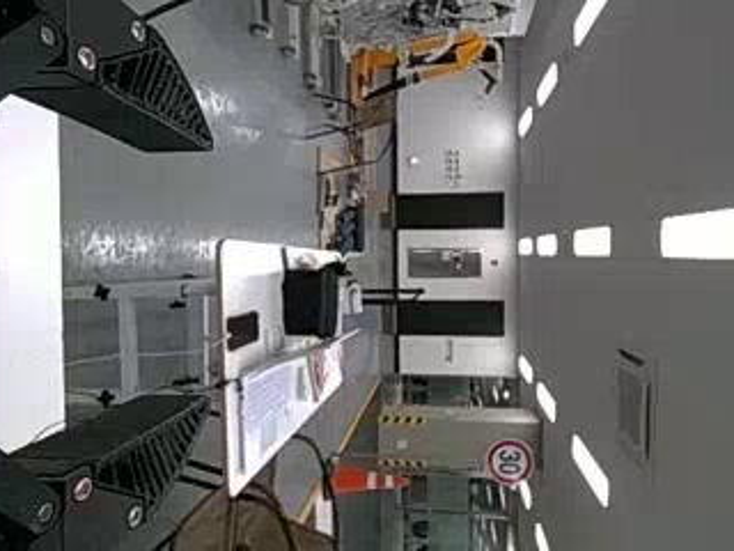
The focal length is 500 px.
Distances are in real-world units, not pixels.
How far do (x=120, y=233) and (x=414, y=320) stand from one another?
8588 millimetres

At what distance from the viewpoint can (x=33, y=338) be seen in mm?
537

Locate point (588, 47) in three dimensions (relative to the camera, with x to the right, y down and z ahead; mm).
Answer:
(2387, -2464, 5213)

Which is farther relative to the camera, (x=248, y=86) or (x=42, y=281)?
(x=248, y=86)

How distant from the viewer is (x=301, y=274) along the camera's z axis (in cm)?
153.0

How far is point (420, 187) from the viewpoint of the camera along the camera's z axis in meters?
9.938

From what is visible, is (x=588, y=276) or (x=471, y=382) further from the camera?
(x=471, y=382)

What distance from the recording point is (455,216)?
389.75 inches

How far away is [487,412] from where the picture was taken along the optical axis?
801.5 cm

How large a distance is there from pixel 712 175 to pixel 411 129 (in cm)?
744.9

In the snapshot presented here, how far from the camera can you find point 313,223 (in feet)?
14.558

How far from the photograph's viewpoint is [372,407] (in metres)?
8.151

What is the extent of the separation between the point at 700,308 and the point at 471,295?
7.012 meters

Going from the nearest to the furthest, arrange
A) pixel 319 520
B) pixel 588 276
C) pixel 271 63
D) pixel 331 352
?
pixel 331 352 → pixel 271 63 → pixel 319 520 → pixel 588 276

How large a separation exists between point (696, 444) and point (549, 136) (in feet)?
17.119

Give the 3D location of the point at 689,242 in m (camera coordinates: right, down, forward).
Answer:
(2.016, -0.208, 3.005)

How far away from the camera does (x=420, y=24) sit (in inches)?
144.26

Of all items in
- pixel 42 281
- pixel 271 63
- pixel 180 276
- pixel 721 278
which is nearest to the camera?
pixel 42 281

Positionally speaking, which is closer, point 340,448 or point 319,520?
point 319,520

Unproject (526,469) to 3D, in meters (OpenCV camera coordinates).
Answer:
(1.531, 1.861, 4.690)

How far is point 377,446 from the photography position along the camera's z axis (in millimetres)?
8028

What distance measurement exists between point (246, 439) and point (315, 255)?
0.773m

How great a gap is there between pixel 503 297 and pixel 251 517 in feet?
27.564
